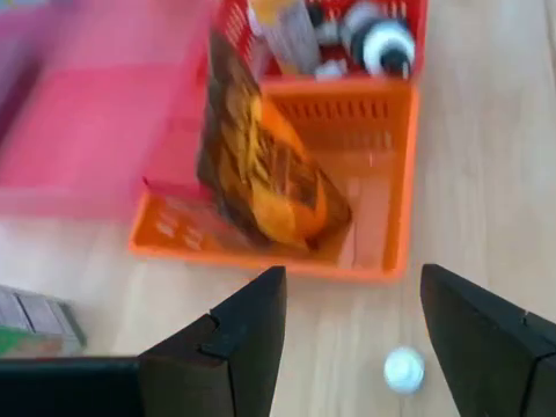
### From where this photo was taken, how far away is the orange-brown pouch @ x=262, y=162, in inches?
Around 7.1in.

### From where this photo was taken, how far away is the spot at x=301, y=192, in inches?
Around 7.7in.

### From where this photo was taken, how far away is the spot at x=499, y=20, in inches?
Around 10.3in.

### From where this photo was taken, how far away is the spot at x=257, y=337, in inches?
Around 2.9in.

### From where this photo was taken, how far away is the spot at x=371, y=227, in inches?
Around 8.9in.

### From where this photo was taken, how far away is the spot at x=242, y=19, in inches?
Around 11.7in.

